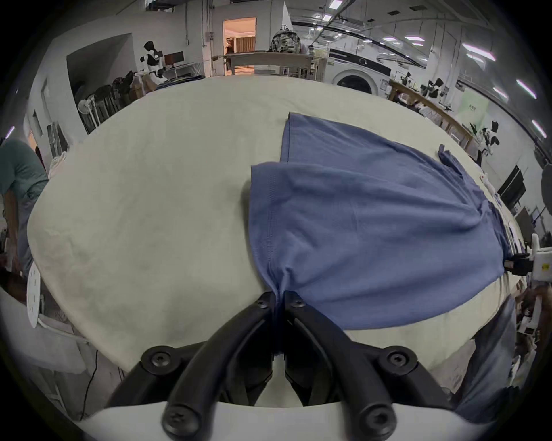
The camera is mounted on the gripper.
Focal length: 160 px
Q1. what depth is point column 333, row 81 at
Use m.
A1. ~1.022 m.

